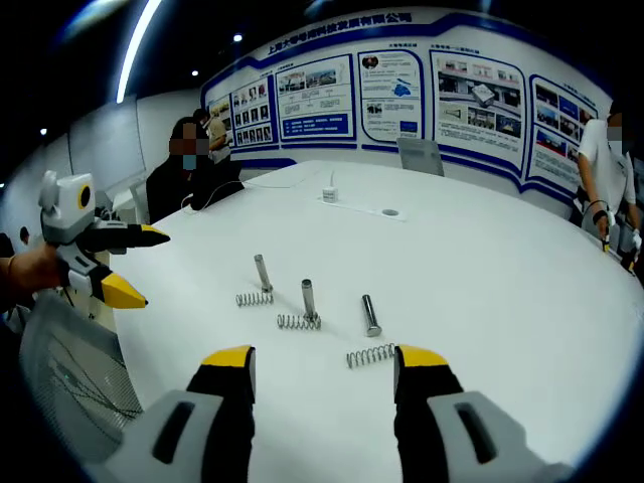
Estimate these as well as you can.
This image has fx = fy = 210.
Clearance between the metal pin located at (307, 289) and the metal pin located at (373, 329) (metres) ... 0.057
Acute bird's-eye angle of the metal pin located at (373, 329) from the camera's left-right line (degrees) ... 85
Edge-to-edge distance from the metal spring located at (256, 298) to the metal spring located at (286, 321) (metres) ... 0.034
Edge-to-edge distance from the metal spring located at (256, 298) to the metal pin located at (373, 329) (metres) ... 0.121
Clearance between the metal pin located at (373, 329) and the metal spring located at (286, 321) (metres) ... 0.053
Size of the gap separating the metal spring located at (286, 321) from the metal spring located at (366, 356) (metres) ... 0.052
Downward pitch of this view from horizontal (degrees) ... 31
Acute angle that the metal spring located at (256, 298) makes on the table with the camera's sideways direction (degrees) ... 6
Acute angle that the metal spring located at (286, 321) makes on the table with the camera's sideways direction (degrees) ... 3
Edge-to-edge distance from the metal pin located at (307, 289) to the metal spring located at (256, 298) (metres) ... 0.057
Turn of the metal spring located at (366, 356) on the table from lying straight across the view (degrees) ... 9
